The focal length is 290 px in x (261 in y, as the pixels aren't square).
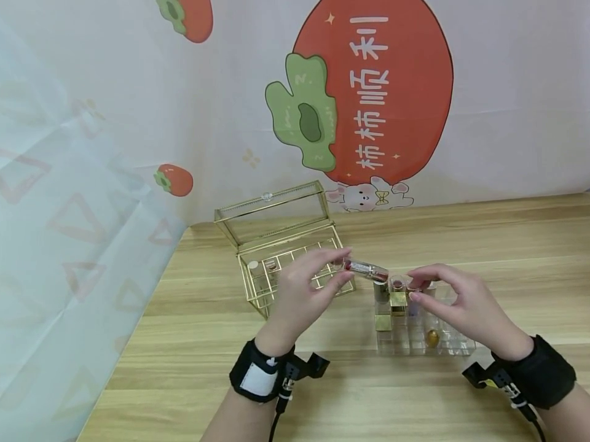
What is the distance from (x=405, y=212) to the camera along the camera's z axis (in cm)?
64.9

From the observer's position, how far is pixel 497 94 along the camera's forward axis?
409 millimetres

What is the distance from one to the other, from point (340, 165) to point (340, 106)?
144 mm

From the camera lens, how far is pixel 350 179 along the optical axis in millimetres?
635

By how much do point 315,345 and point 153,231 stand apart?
0.468 metres

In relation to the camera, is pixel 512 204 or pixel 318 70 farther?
pixel 512 204

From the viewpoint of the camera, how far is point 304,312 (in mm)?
335

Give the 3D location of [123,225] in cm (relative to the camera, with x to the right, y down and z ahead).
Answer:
(-34.4, 0.9, 65.0)

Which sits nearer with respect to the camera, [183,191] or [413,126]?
[413,126]

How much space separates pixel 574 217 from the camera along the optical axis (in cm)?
52.3

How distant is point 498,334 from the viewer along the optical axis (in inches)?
11.38

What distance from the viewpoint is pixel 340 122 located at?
0.543 meters

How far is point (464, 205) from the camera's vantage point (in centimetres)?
62.3

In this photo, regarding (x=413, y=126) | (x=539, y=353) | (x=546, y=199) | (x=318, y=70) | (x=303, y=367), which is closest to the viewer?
(x=539, y=353)

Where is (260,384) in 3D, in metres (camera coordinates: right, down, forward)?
(-0.037, 0.200, 0.326)

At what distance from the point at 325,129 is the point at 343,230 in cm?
25.3

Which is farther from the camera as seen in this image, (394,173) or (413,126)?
(394,173)

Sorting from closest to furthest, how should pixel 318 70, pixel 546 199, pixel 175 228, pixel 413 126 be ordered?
pixel 318 70, pixel 413 126, pixel 546 199, pixel 175 228

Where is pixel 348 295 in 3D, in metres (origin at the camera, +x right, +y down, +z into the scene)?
(0.104, 0.160, 0.550)

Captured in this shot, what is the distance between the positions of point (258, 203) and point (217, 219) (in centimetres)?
7.5

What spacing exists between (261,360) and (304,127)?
0.407 m

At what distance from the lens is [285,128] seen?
53.3 cm

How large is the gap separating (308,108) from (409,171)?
244 mm
